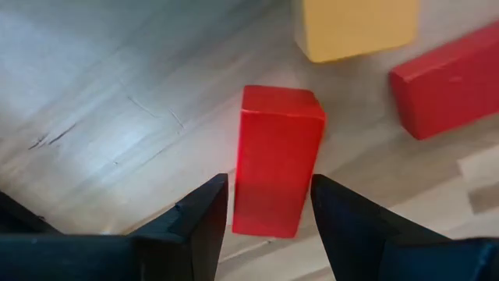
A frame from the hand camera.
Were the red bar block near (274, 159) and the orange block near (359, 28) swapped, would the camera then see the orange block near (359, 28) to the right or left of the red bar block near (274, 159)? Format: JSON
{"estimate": "left"}
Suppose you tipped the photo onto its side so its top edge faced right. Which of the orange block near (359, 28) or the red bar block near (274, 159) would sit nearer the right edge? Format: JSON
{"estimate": "the orange block"}
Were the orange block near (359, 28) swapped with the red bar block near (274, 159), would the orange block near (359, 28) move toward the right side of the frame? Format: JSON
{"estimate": "no"}
